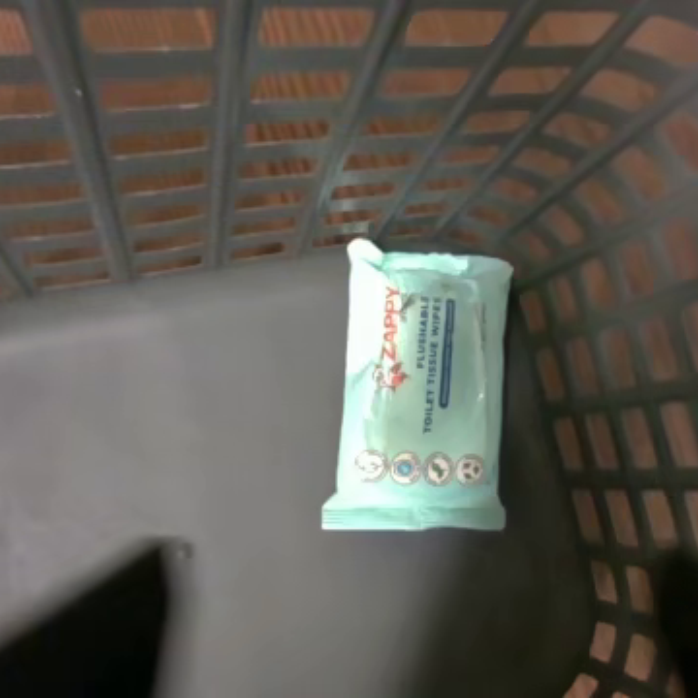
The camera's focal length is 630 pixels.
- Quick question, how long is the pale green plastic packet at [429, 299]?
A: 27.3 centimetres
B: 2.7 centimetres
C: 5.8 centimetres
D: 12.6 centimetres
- D: 12.6 centimetres
